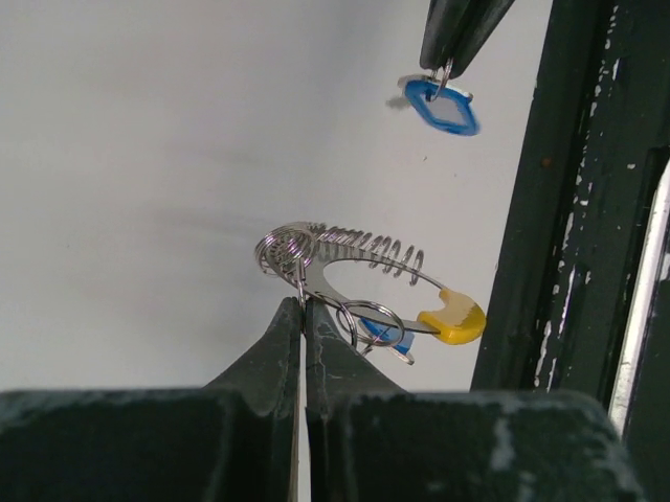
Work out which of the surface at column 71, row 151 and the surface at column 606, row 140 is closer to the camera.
the surface at column 606, row 140
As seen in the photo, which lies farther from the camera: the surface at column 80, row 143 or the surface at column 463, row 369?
the surface at column 80, row 143
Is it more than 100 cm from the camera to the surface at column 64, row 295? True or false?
false
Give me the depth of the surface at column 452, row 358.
34.6 cm
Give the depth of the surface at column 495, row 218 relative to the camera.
34.7 cm
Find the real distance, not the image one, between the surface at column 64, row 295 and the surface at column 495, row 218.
42.0 cm
